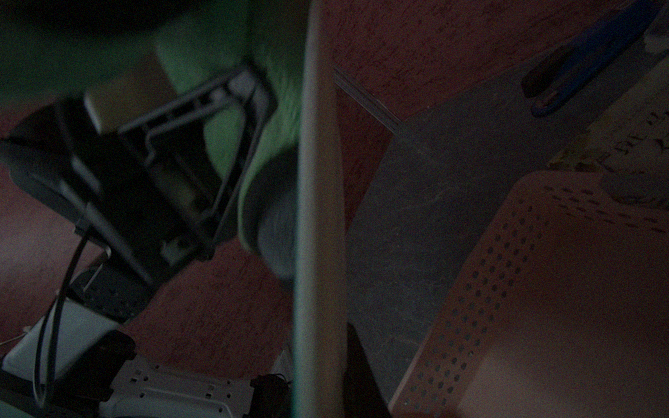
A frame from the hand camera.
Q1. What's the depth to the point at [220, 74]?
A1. I'd say 8.3 cm.

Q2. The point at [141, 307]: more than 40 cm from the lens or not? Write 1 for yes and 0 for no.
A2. 0

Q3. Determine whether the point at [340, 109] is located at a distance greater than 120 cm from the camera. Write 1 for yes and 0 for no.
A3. 0

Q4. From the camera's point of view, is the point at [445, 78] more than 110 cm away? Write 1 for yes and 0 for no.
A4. 0

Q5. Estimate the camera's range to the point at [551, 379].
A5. Estimated at 20.9 cm.

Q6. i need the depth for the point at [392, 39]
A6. It's 58.6 cm away.

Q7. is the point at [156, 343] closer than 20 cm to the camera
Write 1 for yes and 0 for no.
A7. 0

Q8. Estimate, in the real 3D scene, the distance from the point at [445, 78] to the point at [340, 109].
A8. That's roughly 32.3 cm.

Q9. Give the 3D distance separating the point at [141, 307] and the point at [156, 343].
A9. 57.3 cm

